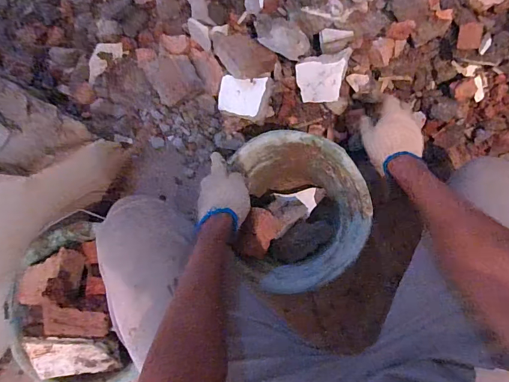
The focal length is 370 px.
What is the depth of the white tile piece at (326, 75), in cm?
71.9
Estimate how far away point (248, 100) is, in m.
0.708
